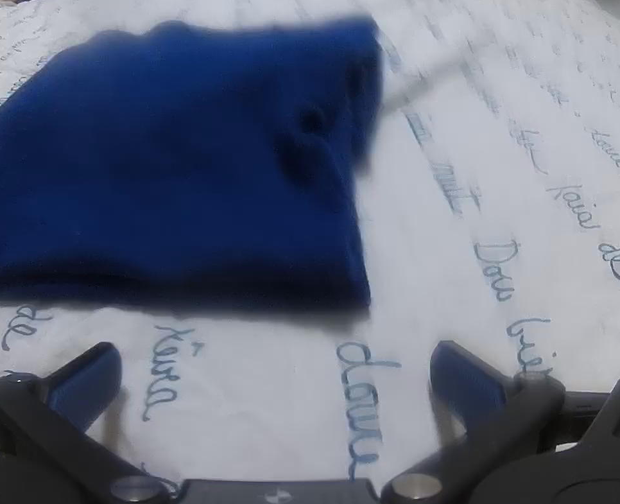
What's the z-distance of the surface at x=445, y=6 from the camera in centimetres? Just the number. Answer: 49.4
The surface at x=550, y=399 to the surface at x=124, y=2, how far in centimetres? Just the number. Answer: 64.7
Straight-line distance, the surface at x=445, y=6 to the surface at x=337, y=4 in centimetres? Just the number. Answer: 13.1
At what distance from the camera does the surface at x=337, y=4 appear in centimetres? Just the number. Answer: 48.4
The surface at x=351, y=443 from the surface at x=34, y=14, distance in centimetres? Just the number. Answer: 70.1
camera to the surface at x=34, y=14 distance pls
Answer in centimetres. Just the number. Answer: 54.6
Distance of the surface at x=124, y=2 from the lens in centimetres? Just the number. Answer: 53.6
What's the depth of the surface at x=119, y=217 in this frame in centimetres? Just the number. Answer: 18.6
